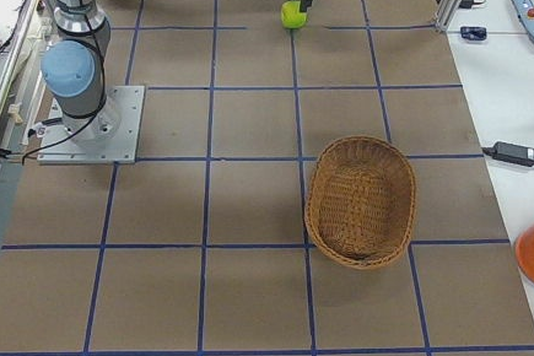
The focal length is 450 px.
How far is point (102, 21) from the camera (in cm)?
109.0
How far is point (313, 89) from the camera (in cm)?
129.8
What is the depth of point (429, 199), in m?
1.12
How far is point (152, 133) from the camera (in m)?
1.22
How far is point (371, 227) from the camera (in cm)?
106.3
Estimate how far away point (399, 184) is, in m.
1.09
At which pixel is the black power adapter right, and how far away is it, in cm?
(503, 151), 125.3 cm
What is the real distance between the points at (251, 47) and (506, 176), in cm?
81.5
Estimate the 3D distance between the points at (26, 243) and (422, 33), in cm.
126.2
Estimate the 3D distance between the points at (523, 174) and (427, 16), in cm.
57.1
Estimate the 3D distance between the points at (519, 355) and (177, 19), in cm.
128.3
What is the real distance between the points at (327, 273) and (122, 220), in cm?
50.2
